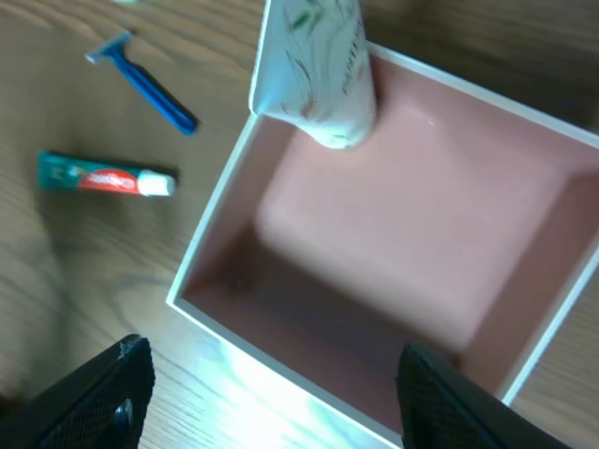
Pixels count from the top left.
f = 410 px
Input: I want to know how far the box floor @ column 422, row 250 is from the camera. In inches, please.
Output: About 12.1 inches.
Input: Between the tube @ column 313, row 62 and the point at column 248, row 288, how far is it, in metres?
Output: Roughly 0.229 metres.
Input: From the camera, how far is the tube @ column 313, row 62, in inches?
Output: Roughly 5.5 inches.
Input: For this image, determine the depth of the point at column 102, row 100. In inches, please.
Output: It's roughly 14.0 inches from the lens.
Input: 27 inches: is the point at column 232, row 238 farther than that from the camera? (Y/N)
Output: N
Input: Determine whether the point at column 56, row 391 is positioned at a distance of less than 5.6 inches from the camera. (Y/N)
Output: Y
